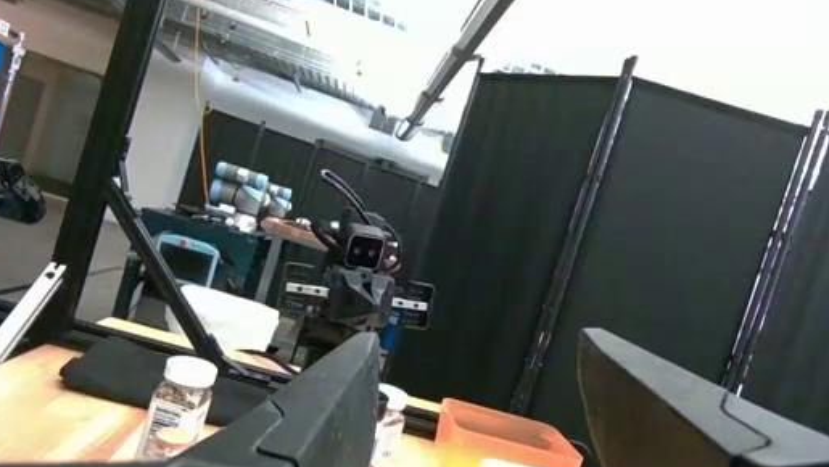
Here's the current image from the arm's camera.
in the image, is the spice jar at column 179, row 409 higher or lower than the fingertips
lower

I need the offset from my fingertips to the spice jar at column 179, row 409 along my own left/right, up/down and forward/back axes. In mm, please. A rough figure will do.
left: 227mm, down: 227mm and forward: 286mm

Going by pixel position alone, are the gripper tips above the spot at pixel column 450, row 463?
yes

